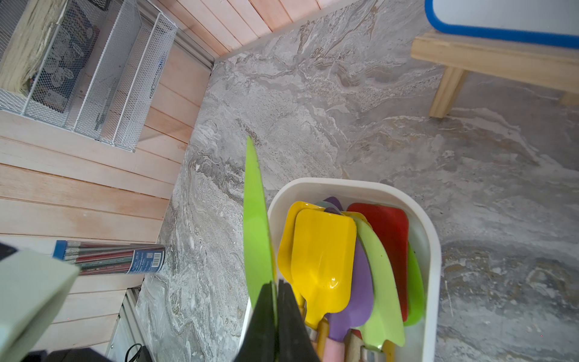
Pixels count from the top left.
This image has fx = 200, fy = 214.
What's the depth of the spot at pixel (57, 342) in this frame (cm)? Leave out the unit. 53
Less than 20cm from the camera: is that where the spot at pixel (264, 114) is? Return a boolean. False
Are the camera and the spot at pixel (488, 18) more than 30cm apart? Return a boolean. False
Does the spot at pixel (156, 144) appear closer to the camera than the spot at pixel (309, 158) in this picture? Return a boolean. False
